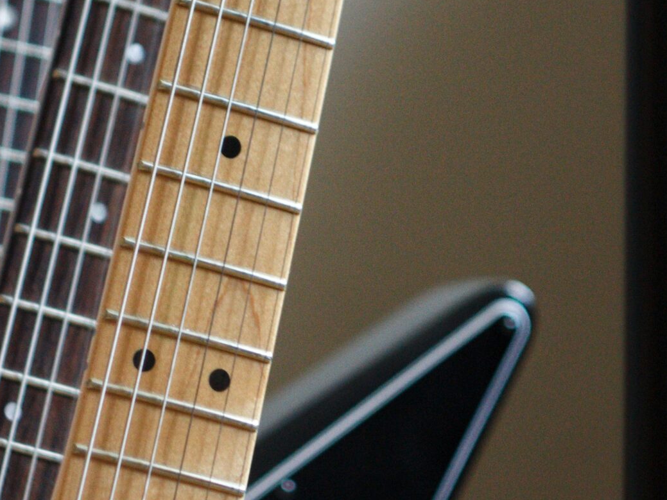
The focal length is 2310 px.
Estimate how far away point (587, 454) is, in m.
1.36
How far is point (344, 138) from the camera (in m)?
1.42
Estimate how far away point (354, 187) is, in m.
1.42
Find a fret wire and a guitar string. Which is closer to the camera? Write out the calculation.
Fret wire: pixel (202, 262), depth ≈ 68.4 cm
Guitar string: pixel (38, 324), depth ≈ 83.8 cm
Compare the depths: 68.4 < 83.8
Closer: fret wire
